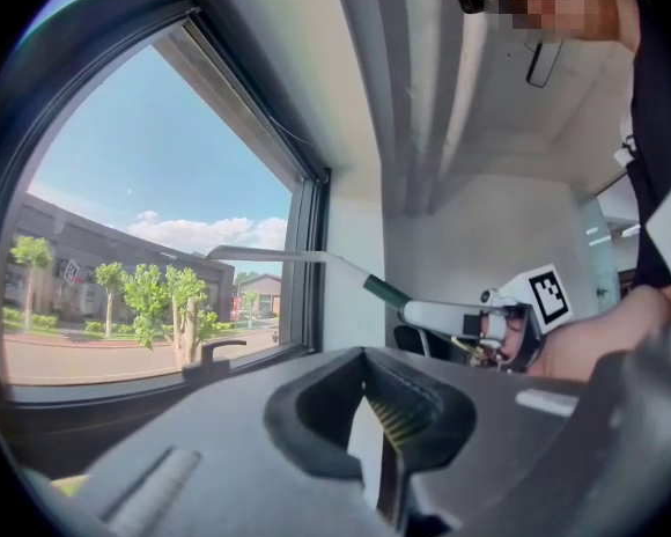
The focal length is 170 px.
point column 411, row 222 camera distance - 156.0 cm
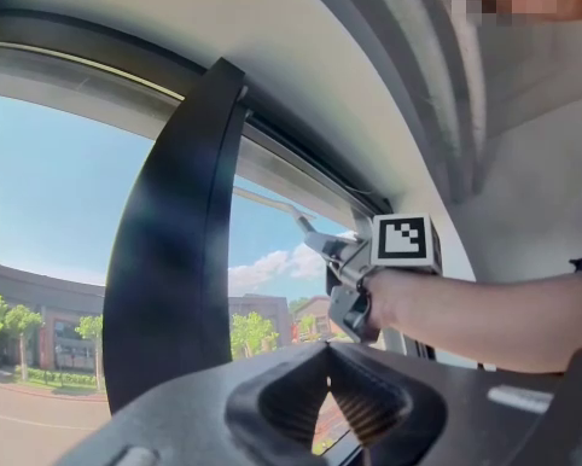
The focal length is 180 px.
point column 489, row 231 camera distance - 100.4 cm
